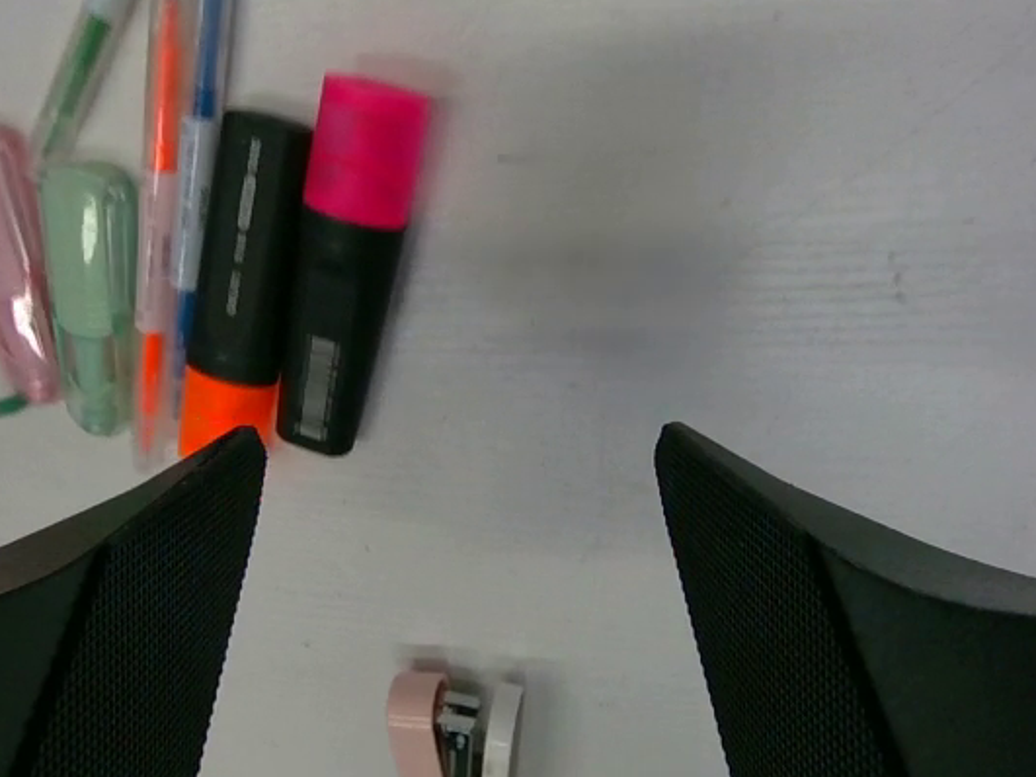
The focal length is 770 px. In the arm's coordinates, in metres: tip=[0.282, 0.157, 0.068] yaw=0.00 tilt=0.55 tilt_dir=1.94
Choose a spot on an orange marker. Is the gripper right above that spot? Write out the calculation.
Orange marker: at (233, 289)
Where the gripper would land: (511, 321)
Error right in the image ≈ -0.074 m
Error up in the image ≈ 0.008 m
Image right, in the arm's axes = (cos(yaw), sin(yaw)) = (cos(0.00), sin(0.00)) = (1.000, 0.000)
Image up, in the arm's axes = (-sin(yaw), cos(yaw)) = (0.000, 1.000)
Move = error right * image right + error up * image up = -0.074 * (1.000, 0.000) + 0.008 * (0.000, 1.000) = (-0.074, 0.008) m
New position = tip + move = (0.282, 0.157) + (-0.074, 0.008) = (0.208, 0.165) m
Length of the move = sqrt((-0.074)^2 + 0.008^2) = 0.074 m
Lined up (within 0.02 m)? 0.074 >= 0.02, so no
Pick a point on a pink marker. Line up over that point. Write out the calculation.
Pink marker: at (344, 256)
Where the gripper would land: (511, 321)
Error right in the image ≈ -0.041 m
Error up in the image ≈ 0.020 m
Image right, in the arm's axes = (cos(yaw), sin(yaw)) = (cos(0.00), sin(0.00)) = (1.000, 0.000)
Image up, in the arm's axes = (-sin(yaw), cos(yaw)) = (0.000, 1.000)
Move = error right * image right + error up * image up = -0.041 * (1.000, 0.000) + 0.020 * (0.000, 1.000) = (-0.041, 0.020) m
New position = tip + move = (0.282, 0.157) + (-0.041, 0.020) = (0.241, 0.177) m
Length of the move = sqrt((-0.041)^2 + 0.020^2) = 0.046 m
Lined up already (within 0.02 m)? 0.046 >= 0.02, so no
